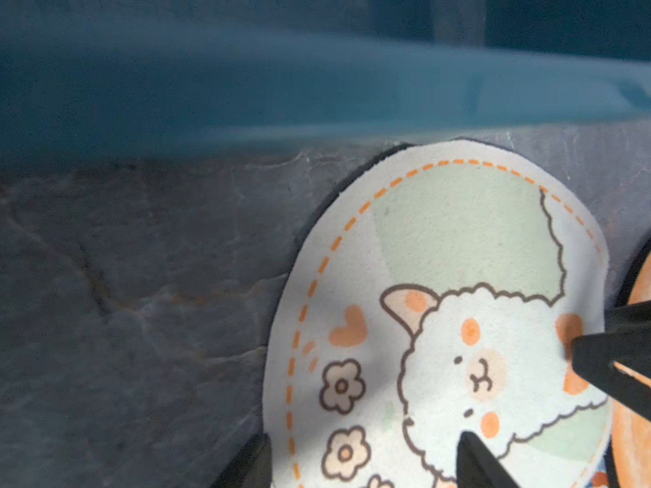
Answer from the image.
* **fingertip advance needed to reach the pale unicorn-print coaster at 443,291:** 44 millimetres.
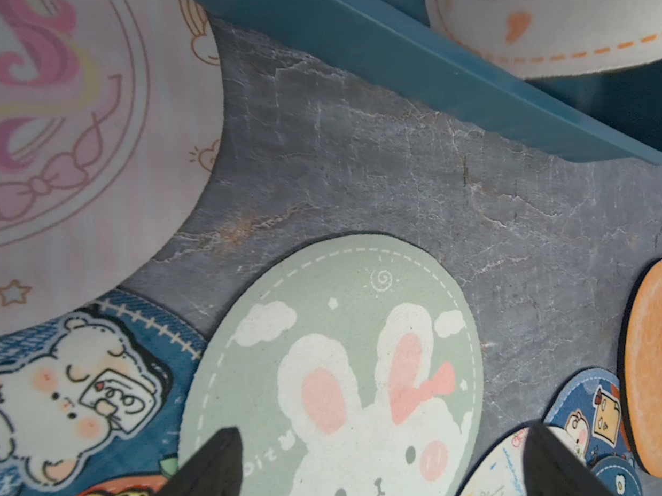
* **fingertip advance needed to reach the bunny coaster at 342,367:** 79 millimetres.
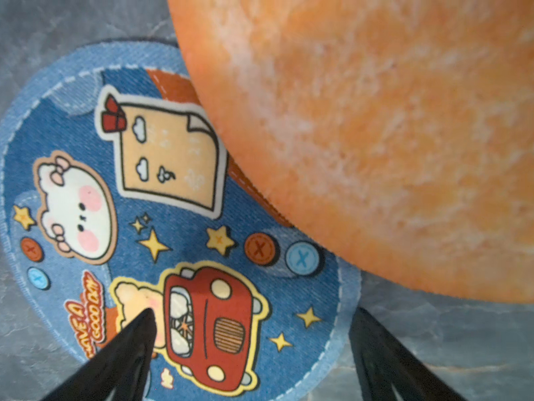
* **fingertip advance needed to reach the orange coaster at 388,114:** 6 millimetres.
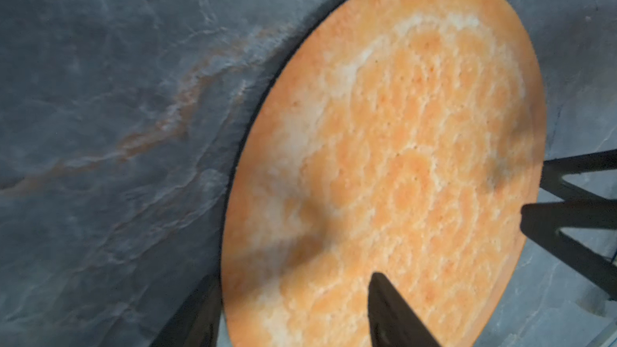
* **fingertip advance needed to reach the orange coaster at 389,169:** 35 millimetres.
